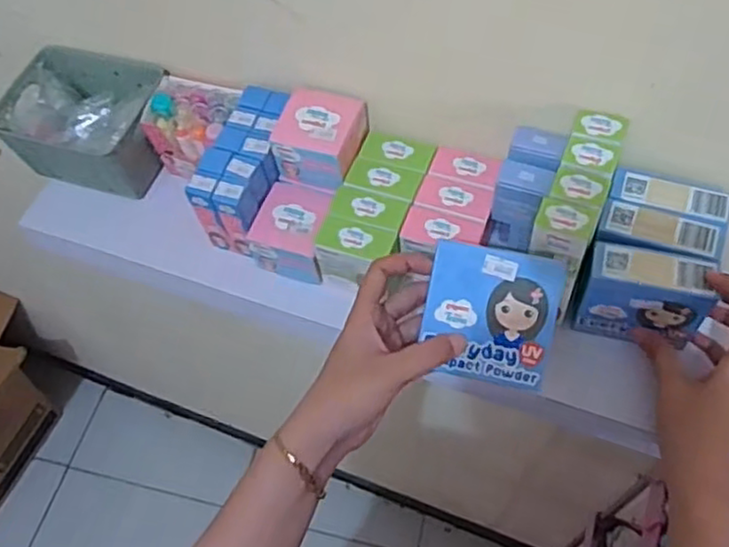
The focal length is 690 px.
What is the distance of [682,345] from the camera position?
51.6cm

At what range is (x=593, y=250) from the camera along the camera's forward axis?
0.485m

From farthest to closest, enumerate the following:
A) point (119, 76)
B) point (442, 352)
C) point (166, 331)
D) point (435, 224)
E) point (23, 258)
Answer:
point (166, 331) > point (23, 258) > point (119, 76) > point (435, 224) > point (442, 352)

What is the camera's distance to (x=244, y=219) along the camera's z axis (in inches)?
21.95

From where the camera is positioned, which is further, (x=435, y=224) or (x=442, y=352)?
(x=435, y=224)

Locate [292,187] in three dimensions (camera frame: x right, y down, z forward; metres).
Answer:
(-0.062, -0.074, 0.595)

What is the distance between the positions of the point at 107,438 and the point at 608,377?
129.3 centimetres

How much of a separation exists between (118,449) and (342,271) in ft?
3.861

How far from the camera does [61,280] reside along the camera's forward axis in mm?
1417

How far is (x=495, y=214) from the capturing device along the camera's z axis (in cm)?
53.3

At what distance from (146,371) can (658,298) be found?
1.313 m

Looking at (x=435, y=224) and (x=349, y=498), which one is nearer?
(x=435, y=224)

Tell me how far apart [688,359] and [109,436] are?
133.6cm

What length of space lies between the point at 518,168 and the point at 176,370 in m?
1.260

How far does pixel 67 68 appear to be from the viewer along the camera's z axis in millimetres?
675

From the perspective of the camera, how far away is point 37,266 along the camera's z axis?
4.560ft

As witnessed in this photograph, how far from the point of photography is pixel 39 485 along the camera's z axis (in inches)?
57.06

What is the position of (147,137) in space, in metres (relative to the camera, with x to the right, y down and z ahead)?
(-0.193, -0.122, 0.618)

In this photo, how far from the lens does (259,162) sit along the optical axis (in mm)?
563

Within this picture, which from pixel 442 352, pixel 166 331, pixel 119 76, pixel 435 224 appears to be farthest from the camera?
pixel 166 331

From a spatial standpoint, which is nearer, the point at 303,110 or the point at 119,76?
the point at 303,110

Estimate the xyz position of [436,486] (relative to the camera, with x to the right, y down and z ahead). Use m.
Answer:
(0.144, 0.425, 1.384)

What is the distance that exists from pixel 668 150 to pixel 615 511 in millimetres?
521
